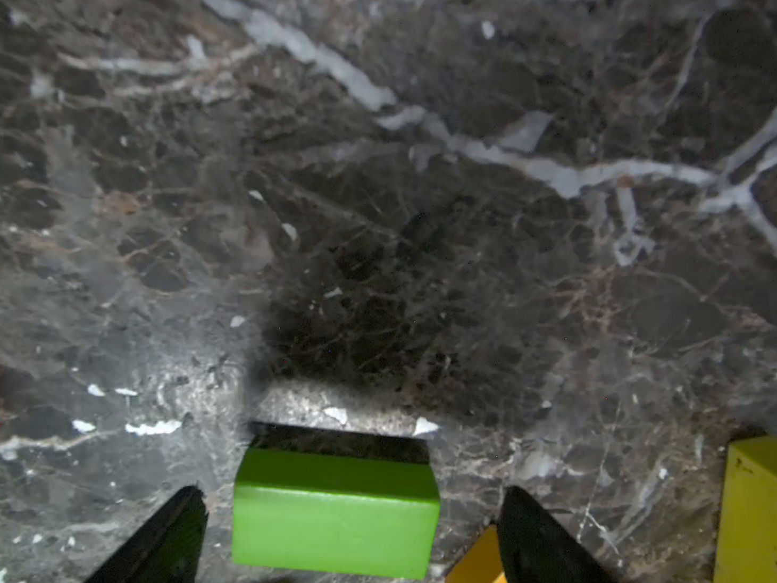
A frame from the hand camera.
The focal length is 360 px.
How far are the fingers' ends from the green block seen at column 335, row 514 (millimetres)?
15mm

